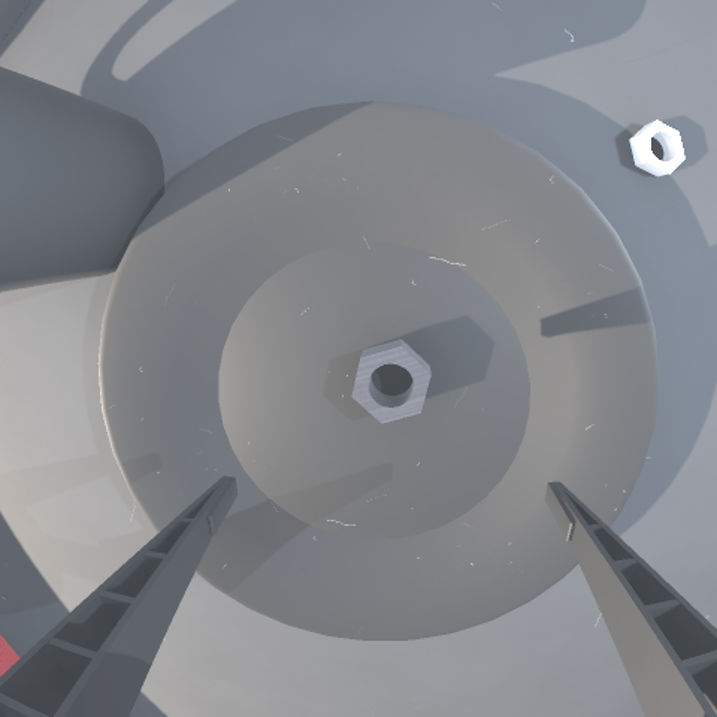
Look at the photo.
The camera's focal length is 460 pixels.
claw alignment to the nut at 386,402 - left by 0 centimeters, up by 1 centimeter
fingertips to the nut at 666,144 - 17 centimeters
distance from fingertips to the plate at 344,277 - 8 centimeters
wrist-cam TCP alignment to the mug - left by 10 centimeters, up by 9 centimeters
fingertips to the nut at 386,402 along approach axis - 5 centimeters
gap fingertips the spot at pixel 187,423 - 10 centimeters
